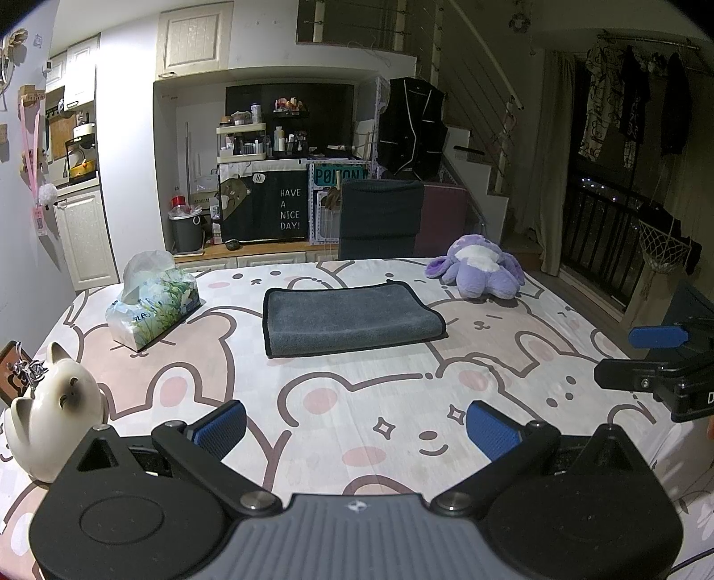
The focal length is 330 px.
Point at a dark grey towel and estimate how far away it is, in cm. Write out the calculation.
Location: (303, 323)
Opposite edges: (263, 323), (437, 312)
Size in the image = √((437 − 263)² + (323 − 312)²) = 174 px
Actual size ≈ 29.6 cm
Depth = focal length × actual size ÷ size in the image = 330 × 29.6 ÷ 174 = 56.1 cm
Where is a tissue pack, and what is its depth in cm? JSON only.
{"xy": [159, 292], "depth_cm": 50.0}
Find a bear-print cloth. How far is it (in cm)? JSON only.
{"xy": [365, 421], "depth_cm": 40.3}
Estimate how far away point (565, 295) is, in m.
2.449
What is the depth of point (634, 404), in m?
0.419
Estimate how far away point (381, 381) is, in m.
0.466
